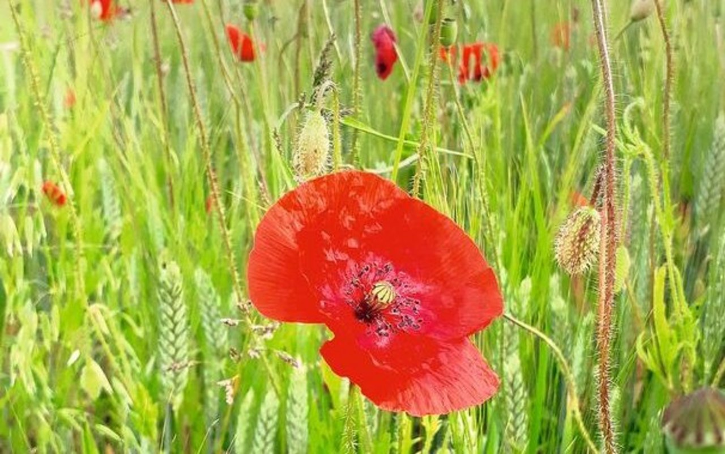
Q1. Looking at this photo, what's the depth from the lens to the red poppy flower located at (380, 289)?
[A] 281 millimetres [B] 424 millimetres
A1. B

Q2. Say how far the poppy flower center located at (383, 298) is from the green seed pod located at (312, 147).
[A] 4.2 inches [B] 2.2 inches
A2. B

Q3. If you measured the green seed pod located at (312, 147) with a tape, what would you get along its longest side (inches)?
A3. 0.7 inches

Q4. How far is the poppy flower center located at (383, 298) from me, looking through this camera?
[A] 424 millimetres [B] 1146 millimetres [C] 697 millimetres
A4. A

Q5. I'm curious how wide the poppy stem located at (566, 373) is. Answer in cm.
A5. 0.2 centimetres

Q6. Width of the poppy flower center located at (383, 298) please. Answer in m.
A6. 0.023 metres

